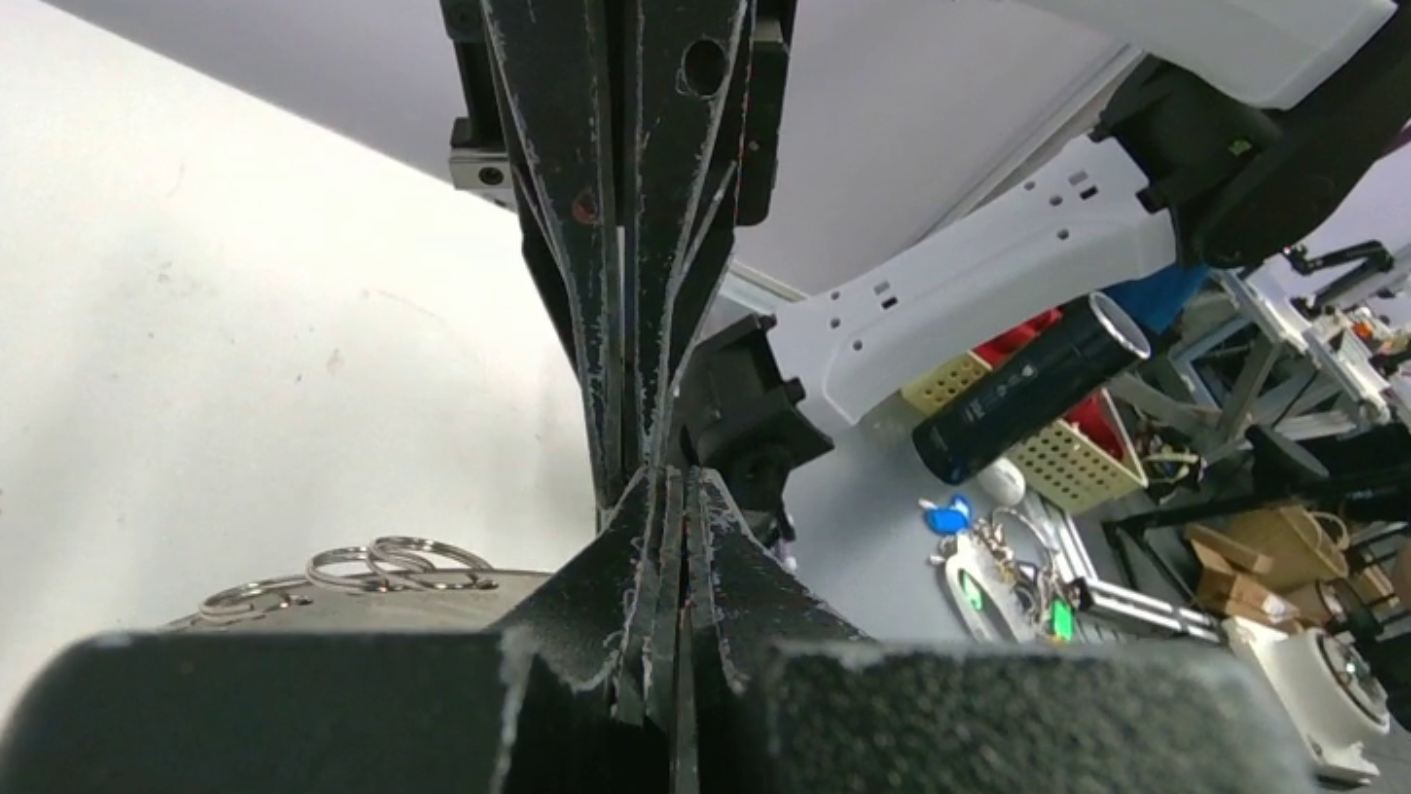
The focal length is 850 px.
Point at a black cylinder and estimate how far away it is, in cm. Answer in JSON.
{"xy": [1086, 347], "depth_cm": 68.3}
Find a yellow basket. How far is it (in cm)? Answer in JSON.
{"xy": [1075, 473], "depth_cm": 86.0}
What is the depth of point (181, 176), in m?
0.483
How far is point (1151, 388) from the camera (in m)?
3.377
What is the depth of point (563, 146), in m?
0.153
